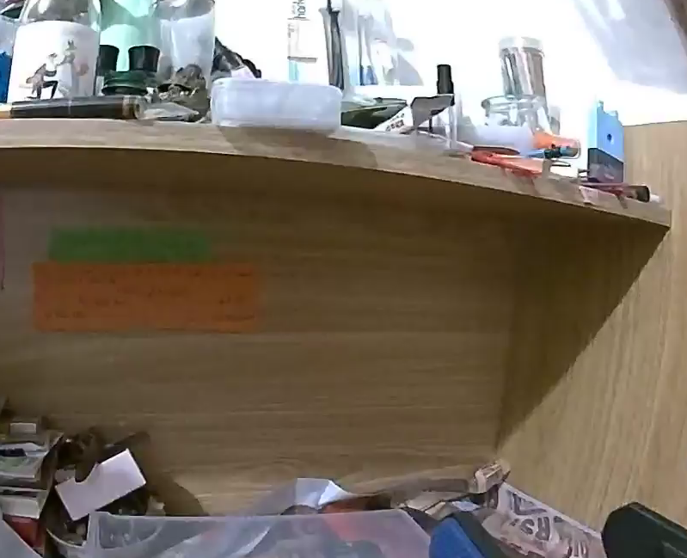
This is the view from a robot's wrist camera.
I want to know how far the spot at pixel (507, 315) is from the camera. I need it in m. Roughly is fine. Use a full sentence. The spot at pixel (507, 315) is at a depth of 0.62m.
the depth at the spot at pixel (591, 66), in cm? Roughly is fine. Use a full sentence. The z-distance from the camera to the spot at pixel (591, 66) is 55cm.
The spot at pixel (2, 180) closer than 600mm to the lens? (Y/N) Y
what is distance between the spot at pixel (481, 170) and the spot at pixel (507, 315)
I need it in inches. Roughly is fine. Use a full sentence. The actual distance between the spot at pixel (481, 170) and the spot at pixel (507, 315) is close to 13in.
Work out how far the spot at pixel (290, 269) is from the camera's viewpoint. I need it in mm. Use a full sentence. From the lens, the spot at pixel (290, 269) is about 503mm away.
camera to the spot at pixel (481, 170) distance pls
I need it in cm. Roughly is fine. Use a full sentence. The depth of the spot at pixel (481, 170) is 32cm.
